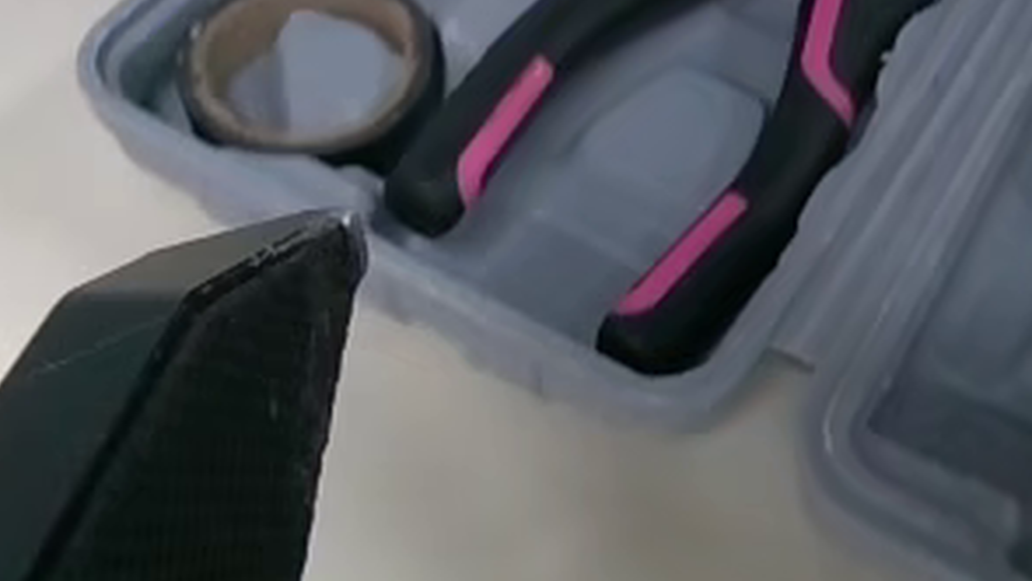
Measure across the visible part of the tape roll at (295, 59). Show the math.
True size ≈ 4.4 cm
Edge pixels: (187, 40), (442, 85)
Size in the image = √((442 - 187)² + (85 - 40)²) = 259 px
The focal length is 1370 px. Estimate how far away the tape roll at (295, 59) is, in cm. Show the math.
Depth = focal length · true size / size in the image = 1370 · 4.4 / 259 = 23.3 cm
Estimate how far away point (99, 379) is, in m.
0.068
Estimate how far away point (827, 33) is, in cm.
23.7
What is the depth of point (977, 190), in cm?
22.1
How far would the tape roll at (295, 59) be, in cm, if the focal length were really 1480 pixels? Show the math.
Depth = focal length · true size / size in the image = 1480 · 4.4 / 259 = 25.1 cm
